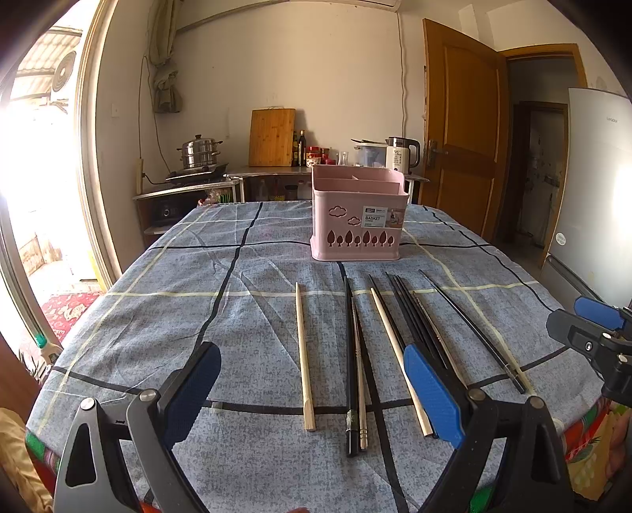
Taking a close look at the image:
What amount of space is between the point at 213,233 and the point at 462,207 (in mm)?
1706

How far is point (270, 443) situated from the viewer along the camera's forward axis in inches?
5.55

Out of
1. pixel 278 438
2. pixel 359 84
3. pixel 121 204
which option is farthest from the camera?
pixel 359 84

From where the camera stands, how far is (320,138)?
155.6cm

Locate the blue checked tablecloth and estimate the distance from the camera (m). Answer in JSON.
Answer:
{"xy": [158, 307], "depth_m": 0.265}

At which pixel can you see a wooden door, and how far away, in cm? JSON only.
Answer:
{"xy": [462, 131], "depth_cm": 119.6}

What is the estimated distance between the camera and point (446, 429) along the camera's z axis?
60 mm

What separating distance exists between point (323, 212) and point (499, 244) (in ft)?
10.116

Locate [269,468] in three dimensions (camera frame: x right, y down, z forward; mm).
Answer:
(-30, 129, 124)

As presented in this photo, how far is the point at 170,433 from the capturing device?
0.056 meters

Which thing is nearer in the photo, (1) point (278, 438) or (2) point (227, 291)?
(1) point (278, 438)

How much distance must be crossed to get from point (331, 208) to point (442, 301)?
0.670 ft

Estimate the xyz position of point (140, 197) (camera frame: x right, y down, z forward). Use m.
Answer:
(-1.086, -0.499, 1.184)

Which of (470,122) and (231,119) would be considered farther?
(231,119)

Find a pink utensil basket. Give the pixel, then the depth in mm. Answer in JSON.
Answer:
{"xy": [356, 221], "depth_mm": 357}

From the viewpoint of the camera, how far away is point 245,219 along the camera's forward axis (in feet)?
1.833

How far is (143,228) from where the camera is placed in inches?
52.42

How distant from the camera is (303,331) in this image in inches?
9.56

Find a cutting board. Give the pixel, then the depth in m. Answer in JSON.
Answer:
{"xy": [272, 137], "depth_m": 1.480}

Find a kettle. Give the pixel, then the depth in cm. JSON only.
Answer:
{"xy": [403, 154], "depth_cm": 121.4}

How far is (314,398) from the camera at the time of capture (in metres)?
0.177

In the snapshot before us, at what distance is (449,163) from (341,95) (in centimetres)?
90.3

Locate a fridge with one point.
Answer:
[593,190]
